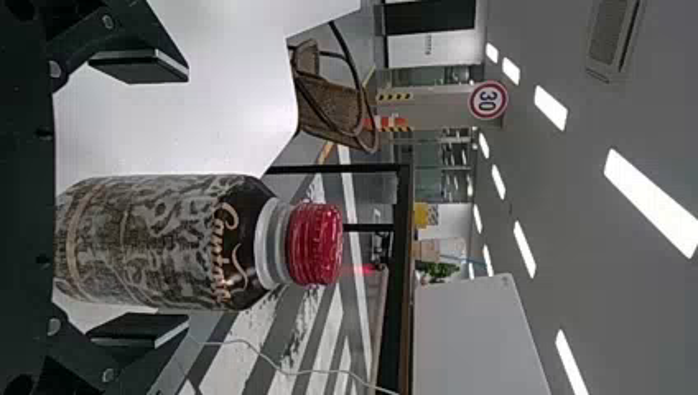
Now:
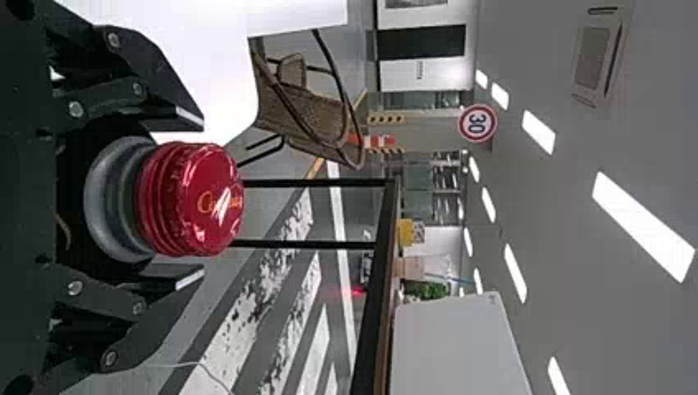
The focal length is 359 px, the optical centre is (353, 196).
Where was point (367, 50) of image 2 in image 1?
[375, 25]
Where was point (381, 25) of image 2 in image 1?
[388, 0]
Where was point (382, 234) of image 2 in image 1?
[400, 219]
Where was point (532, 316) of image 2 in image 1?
[541, 289]
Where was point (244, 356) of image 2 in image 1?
[266, 331]
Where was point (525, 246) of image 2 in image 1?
[535, 223]
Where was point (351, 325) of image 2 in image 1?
[363, 301]
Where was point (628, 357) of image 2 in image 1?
[634, 330]
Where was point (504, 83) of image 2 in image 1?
[515, 56]
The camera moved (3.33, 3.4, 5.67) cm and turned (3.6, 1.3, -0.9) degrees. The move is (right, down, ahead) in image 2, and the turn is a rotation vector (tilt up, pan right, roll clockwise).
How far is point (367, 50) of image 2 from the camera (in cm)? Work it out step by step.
Match in image 1: (375, 25)
Lens distortion: small
Without the rotation = (375, 25) rotated by (-3.6, -1.3, 0.9) degrees = (369, 52)
Shift in x = 369 - 367 = 2 px, too small to triangulate
Depth ≈ 928.9 cm
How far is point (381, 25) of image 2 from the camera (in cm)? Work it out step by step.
Match in image 1: (388, 0)
Lens distortion: small
Without the rotation = (388, 0) rotated by (-3.6, -1.3, 0.9) degrees = (382, 29)
Shift in y = 29 - 25 = 4 px, too small to triangulate
Depth ≈ 932.6 cm
